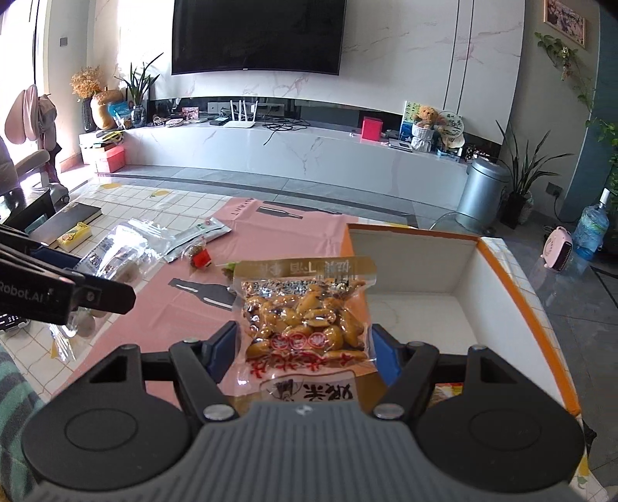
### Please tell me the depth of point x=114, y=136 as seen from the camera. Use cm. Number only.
171.4

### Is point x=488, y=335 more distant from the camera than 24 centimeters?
Yes

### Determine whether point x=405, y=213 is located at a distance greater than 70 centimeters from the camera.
Yes

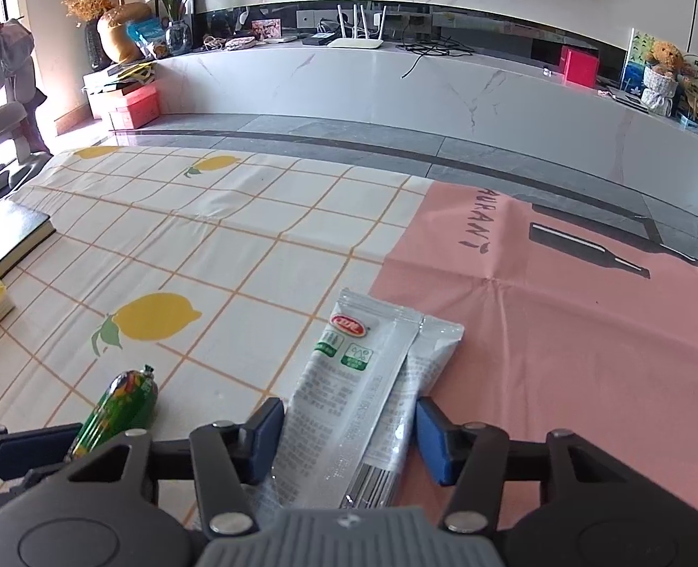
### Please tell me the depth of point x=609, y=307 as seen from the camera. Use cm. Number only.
20.4

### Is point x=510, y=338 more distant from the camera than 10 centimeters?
Yes

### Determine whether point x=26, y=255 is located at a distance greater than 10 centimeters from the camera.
Yes

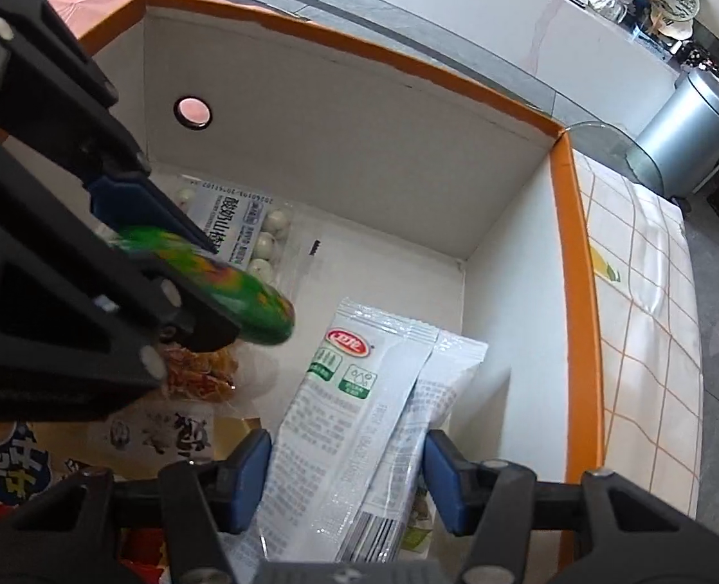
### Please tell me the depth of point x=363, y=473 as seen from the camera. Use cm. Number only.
13.4

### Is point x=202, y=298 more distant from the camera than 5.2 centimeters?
Yes

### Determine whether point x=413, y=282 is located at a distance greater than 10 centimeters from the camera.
Yes

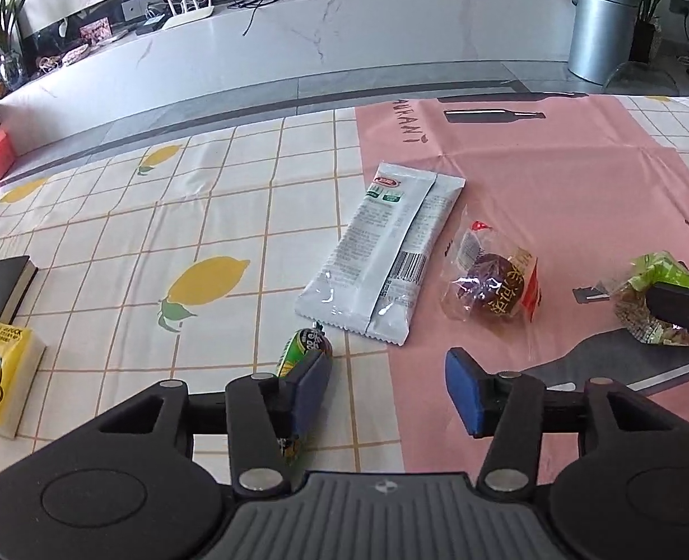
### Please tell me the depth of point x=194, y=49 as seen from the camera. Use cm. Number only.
128.0

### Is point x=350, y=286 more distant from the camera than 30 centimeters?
No

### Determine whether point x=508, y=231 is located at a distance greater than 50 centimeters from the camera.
No

